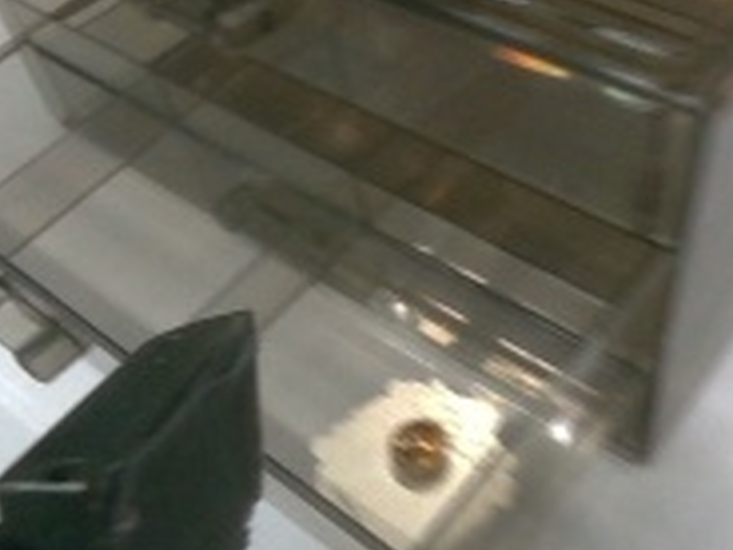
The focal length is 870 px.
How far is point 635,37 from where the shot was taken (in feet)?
0.46

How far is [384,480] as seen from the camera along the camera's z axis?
208mm

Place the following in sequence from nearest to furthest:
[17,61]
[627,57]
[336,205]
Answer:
[627,57]
[336,205]
[17,61]

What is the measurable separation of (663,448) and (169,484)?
0.16 meters

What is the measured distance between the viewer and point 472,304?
0.21 m

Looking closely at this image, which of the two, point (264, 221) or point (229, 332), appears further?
point (264, 221)

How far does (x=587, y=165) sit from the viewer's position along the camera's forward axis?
14.9cm

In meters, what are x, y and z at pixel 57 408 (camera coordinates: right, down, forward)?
(-0.081, 0.036, 0.241)

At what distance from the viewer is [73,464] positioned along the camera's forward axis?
0.225 ft

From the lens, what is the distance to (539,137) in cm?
15.4

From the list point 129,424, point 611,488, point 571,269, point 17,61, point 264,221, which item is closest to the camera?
point 129,424

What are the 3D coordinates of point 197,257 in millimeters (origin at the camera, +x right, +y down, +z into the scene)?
(-49, -5, 265)

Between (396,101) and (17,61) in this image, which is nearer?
(396,101)

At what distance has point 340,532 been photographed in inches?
5.46

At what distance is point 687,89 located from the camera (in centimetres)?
12.8

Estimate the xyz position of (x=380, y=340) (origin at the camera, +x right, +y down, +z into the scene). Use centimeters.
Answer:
(0.4, 1.8, 23.3)

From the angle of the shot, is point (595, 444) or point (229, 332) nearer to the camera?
point (229, 332)

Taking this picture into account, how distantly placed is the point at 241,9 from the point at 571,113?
85mm

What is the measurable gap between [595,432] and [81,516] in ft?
0.50

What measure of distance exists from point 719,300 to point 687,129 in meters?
0.07

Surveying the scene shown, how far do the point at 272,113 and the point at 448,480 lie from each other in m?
0.10

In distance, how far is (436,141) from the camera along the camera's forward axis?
6.93 inches

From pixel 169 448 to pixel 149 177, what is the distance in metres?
0.22
